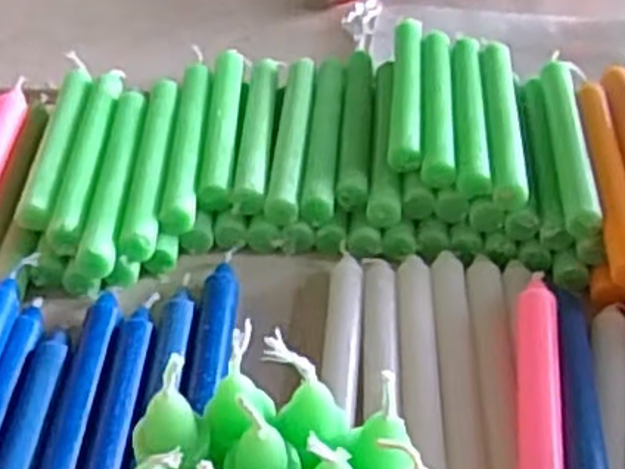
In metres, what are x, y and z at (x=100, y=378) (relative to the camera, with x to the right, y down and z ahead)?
(-0.120, 0.082, 0.523)

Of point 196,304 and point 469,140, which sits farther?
point 469,140

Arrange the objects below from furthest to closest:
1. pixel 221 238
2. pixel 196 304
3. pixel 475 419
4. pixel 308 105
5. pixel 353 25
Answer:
pixel 353 25 > pixel 308 105 > pixel 221 238 > pixel 196 304 > pixel 475 419

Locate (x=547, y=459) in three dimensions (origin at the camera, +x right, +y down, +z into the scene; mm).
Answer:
(120, 115, 466)

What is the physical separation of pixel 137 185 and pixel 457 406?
0.264 m

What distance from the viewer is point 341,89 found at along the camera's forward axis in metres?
0.747

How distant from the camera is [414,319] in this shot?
0.570 metres

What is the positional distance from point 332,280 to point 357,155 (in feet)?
0.359

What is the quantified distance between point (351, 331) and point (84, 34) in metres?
0.476

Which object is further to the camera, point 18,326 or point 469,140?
point 469,140

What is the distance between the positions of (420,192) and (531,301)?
12.0 centimetres

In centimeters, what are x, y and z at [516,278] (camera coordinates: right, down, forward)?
(13.5, 2.9, 61.2)

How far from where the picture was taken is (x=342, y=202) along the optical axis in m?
0.637

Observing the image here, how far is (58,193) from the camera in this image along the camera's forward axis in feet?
2.037

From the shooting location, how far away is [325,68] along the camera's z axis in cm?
78.0

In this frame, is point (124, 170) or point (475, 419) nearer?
point (475, 419)

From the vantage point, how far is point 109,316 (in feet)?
1.863

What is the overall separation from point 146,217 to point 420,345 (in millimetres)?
196

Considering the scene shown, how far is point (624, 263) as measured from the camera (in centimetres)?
56.0

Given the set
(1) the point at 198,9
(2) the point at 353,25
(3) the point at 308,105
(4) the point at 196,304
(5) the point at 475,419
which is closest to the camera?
(5) the point at 475,419

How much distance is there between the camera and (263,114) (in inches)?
28.10

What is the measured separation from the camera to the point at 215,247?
64.0 centimetres

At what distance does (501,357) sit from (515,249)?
0.104 metres
